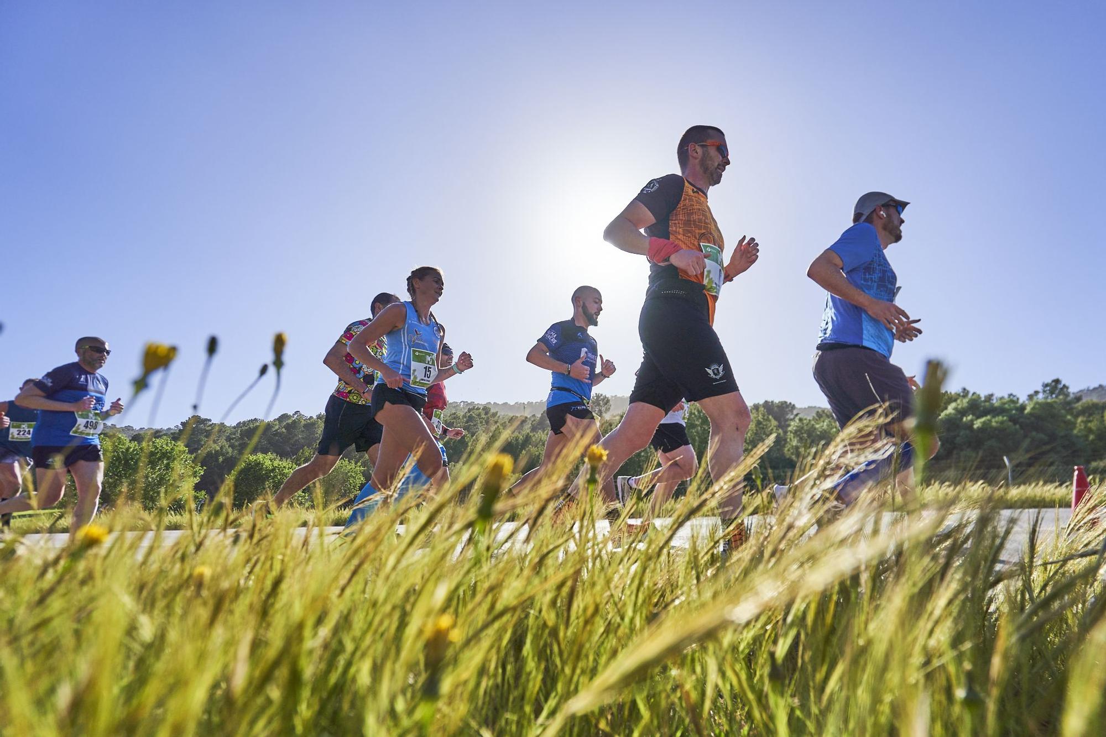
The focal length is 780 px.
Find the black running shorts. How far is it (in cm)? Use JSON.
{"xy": [679, 350], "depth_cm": 326.6}
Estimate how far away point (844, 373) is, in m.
3.360
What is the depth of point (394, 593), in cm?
128.5
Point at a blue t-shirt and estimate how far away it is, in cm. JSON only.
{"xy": [868, 282], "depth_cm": 353.2}
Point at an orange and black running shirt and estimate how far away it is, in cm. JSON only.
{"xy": [684, 231], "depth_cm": 347.2}
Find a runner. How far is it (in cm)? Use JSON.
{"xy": [684, 311], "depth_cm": 332.4}
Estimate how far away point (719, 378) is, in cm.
318.2
